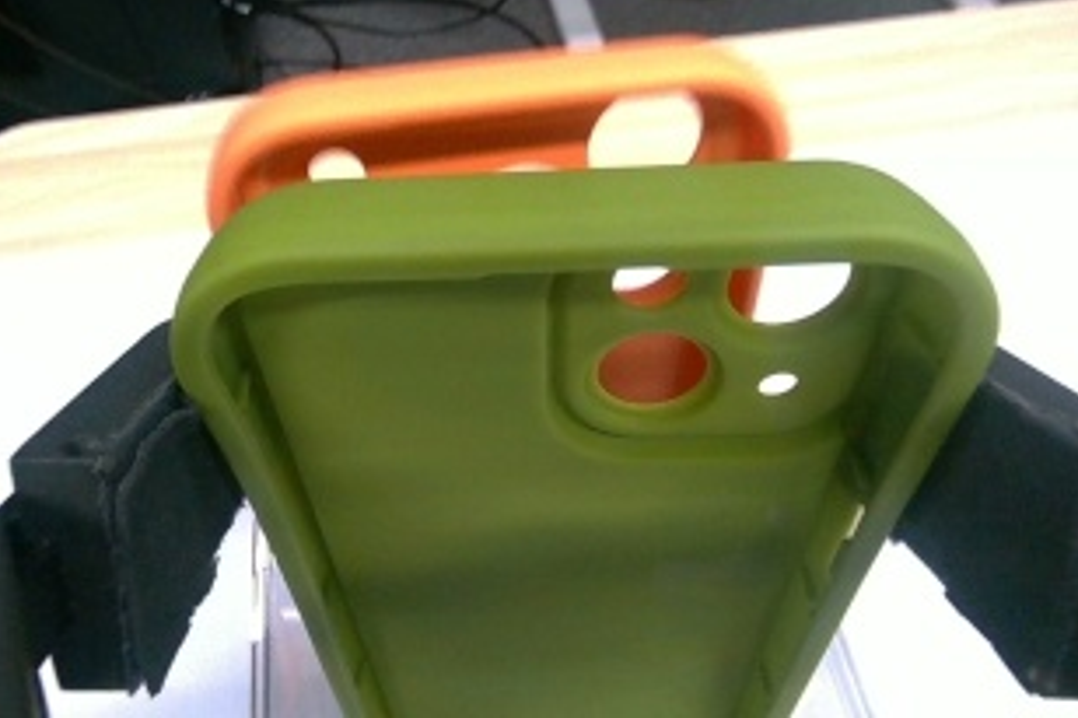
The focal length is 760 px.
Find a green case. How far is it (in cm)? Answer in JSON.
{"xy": [572, 551], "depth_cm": 9.9}
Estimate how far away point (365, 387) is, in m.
0.082
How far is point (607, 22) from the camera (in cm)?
142.0
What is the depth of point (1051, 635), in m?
0.067
